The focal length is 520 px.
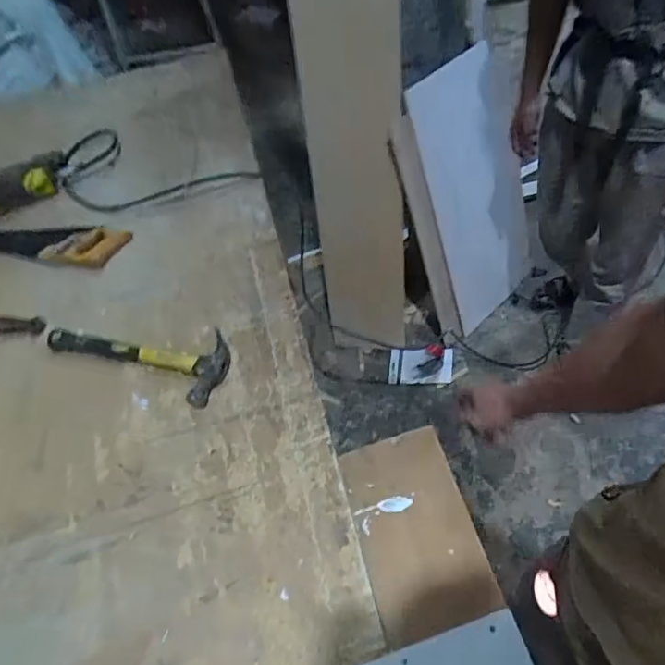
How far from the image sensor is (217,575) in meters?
0.634

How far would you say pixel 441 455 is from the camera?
2.243 feet

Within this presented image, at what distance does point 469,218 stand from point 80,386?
1386 mm

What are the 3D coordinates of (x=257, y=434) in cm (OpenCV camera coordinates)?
(-10.3, 14.9, 75.9)

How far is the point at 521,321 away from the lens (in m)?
1.796

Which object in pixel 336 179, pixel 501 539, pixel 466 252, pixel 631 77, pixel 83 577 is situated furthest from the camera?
pixel 466 252

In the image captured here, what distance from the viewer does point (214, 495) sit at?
2.317 feet

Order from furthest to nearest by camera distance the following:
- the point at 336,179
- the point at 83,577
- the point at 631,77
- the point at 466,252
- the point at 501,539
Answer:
1. the point at 466,252
2. the point at 336,179
3. the point at 501,539
4. the point at 631,77
5. the point at 83,577

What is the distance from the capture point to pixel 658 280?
5.245 ft

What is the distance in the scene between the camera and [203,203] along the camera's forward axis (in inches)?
45.47

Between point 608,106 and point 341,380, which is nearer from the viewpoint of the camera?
point 608,106

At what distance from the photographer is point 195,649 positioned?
579 mm

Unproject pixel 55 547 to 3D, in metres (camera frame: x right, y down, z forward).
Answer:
(-0.361, 0.288, 0.723)

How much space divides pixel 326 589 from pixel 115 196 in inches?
40.59

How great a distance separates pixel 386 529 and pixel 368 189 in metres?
1.315

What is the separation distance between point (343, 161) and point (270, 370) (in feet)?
3.204

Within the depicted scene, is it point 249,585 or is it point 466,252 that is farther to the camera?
point 466,252

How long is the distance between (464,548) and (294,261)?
1646 mm

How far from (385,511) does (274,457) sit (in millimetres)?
178

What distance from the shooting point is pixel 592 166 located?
42.85 inches

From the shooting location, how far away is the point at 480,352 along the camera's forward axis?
170.7 cm

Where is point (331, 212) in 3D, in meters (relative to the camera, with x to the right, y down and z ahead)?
(0.010, -0.388, 1.819)
